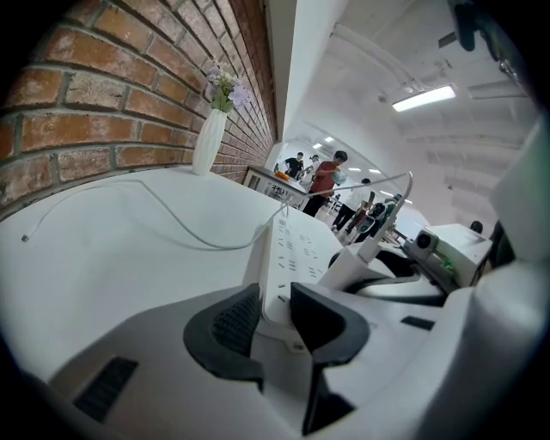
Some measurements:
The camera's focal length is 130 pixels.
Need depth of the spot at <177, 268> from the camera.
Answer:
about 11.8cm
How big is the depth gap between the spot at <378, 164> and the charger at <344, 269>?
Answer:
about 265.2cm
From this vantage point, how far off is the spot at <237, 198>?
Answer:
about 36.4cm
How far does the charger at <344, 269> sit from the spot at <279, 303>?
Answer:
about 6.9cm
